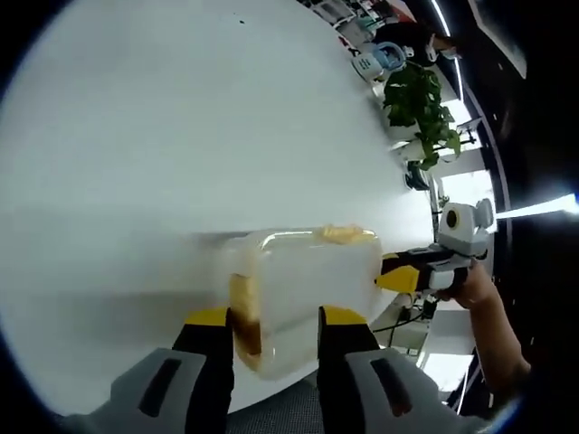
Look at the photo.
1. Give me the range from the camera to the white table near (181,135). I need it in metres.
Approximately 0.141 metres
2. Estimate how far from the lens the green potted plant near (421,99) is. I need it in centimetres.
Approximately 38.9 centimetres
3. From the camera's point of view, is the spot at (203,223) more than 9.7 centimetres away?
Yes
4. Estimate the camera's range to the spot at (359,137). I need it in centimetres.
Approximately 37.0 centimetres
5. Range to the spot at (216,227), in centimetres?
Approximately 15.8 centimetres
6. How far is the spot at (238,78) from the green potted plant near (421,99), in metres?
Approximately 0.554 metres
